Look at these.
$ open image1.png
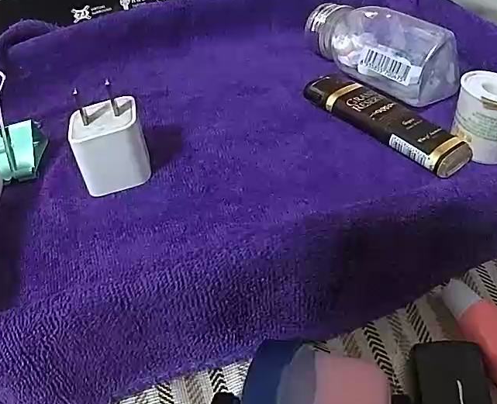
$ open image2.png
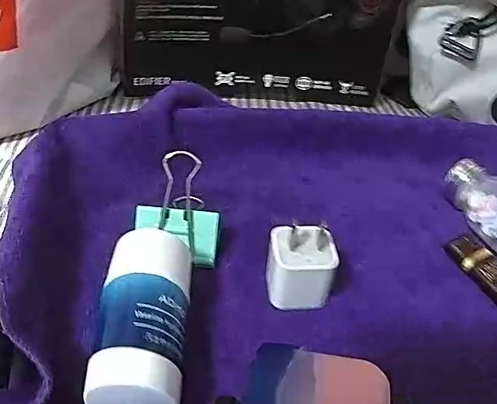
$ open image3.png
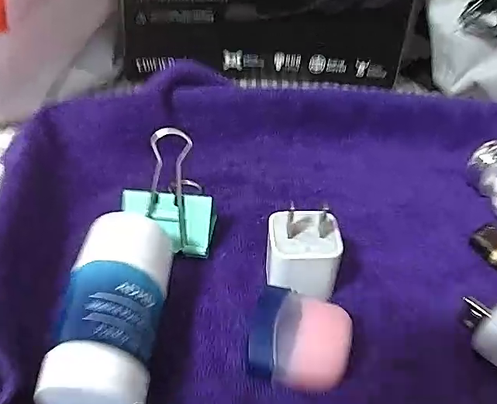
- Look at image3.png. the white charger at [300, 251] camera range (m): 0.18
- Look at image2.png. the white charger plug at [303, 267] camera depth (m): 0.20
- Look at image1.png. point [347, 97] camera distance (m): 0.21
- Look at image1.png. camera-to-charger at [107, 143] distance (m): 0.17
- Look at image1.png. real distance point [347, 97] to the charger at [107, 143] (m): 0.10
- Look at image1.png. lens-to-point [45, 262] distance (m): 0.16
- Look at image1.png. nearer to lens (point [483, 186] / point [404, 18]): point [483, 186]
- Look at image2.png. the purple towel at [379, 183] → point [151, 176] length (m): 0.14
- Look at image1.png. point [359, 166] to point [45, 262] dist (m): 0.13
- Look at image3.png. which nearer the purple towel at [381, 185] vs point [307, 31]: purple towel at [381, 185]
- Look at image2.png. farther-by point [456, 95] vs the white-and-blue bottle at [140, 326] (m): 0.19
